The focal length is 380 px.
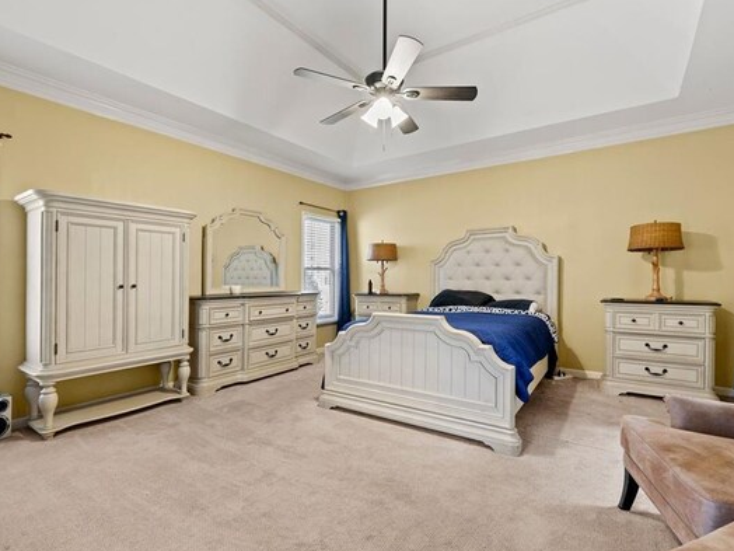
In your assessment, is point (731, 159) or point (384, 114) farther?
point (731, 159)

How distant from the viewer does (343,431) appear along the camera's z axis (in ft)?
9.09

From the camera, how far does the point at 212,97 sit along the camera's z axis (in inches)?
138

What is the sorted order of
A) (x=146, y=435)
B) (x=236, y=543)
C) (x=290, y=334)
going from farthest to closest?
1. (x=290, y=334)
2. (x=146, y=435)
3. (x=236, y=543)

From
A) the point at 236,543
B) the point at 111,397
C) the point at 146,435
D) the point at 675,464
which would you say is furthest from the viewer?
the point at 111,397

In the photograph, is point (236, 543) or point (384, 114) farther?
point (384, 114)

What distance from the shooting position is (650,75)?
3182 millimetres

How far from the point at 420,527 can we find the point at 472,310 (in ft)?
9.07

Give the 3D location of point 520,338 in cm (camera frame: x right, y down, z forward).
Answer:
(118, 48, 287)

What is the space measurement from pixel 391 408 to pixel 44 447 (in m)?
2.33

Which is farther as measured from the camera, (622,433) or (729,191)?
(729,191)

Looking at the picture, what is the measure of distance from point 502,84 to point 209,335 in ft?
12.5

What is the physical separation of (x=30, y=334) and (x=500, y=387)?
343 centimetres

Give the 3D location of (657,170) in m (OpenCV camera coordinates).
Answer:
(2.95, -1.06, 3.76)

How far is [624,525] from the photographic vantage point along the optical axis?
5.54 ft

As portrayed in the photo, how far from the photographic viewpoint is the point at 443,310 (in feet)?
14.1

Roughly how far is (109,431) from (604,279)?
185 inches

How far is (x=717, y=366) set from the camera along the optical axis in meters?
3.48

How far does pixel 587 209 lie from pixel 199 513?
4376 millimetres

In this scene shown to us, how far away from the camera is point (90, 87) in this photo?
319 cm

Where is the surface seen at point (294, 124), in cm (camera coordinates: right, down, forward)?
(-79, -167, 425)

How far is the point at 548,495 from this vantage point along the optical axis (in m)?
1.93

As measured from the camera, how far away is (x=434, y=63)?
3647 mm
